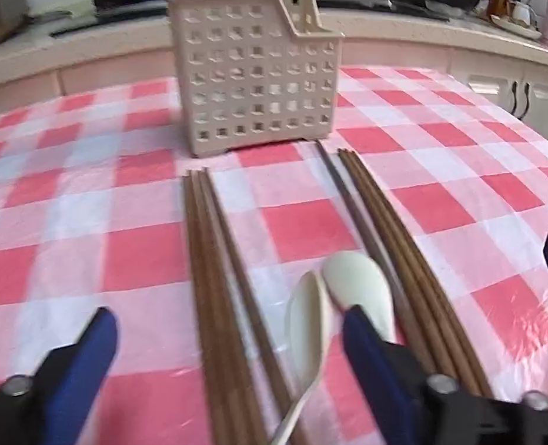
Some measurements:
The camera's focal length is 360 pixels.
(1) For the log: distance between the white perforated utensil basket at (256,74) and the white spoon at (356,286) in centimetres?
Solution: 19.6 centimetres
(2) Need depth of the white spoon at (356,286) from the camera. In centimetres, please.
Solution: 20.0 centimetres
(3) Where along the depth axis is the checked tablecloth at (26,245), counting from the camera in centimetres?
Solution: 22.8 centimetres
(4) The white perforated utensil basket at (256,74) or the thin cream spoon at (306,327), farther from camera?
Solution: the white perforated utensil basket
